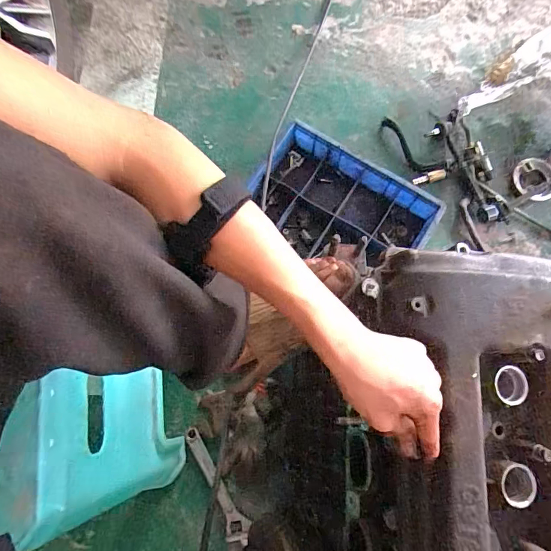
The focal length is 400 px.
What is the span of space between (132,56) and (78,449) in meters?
0.998

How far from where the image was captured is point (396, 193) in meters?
0.986

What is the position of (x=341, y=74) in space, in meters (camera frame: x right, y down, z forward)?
(0.184, -0.555, 1.090)

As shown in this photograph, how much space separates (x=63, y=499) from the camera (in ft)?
1.668

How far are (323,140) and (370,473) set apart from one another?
0.771 metres

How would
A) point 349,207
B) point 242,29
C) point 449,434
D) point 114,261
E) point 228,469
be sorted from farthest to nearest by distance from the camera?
point 242,29
point 349,207
point 228,469
point 449,434
point 114,261

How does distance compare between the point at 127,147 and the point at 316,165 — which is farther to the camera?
the point at 316,165

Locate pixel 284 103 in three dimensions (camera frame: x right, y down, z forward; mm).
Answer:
(27, -465, 1081)

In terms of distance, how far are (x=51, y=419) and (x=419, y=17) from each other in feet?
4.552

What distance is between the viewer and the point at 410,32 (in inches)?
46.28

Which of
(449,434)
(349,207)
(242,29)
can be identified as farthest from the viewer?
(242,29)

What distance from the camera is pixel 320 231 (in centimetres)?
100.6

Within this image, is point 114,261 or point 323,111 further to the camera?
point 323,111

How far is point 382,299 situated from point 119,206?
27.2cm

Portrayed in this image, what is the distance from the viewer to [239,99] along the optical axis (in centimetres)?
109.8

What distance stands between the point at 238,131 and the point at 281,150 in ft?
0.650

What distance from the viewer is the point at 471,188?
3.371ft

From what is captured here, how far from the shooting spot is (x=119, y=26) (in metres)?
1.125

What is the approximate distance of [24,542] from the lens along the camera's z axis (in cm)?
46.8

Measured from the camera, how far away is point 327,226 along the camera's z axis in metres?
0.989

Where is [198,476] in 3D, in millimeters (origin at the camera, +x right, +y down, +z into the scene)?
(-169, 449, 903)

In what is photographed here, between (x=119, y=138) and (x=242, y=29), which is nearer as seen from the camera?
(x=119, y=138)

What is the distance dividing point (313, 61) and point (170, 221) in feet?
3.376
